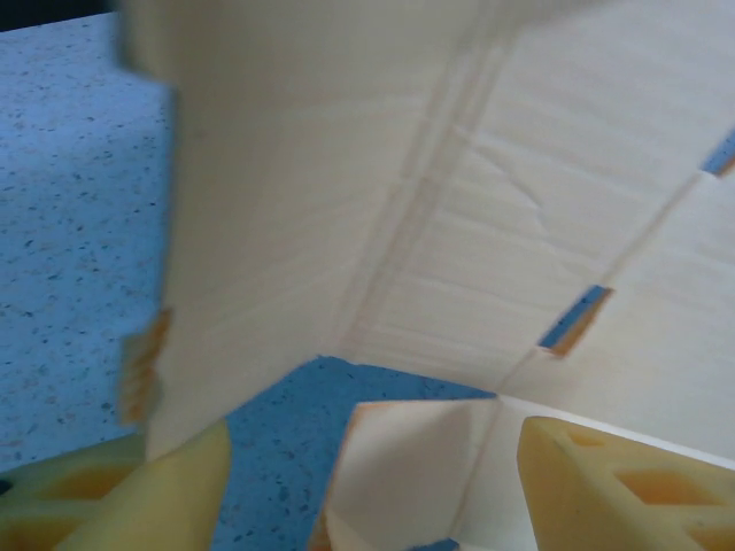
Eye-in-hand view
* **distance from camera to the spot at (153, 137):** 27cm.
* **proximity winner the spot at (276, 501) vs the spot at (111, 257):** The spot at (276, 501).
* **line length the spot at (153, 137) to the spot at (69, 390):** 15cm.
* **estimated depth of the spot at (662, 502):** 7cm.
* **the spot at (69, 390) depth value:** 19cm.
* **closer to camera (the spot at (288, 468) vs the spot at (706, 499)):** The spot at (706, 499).
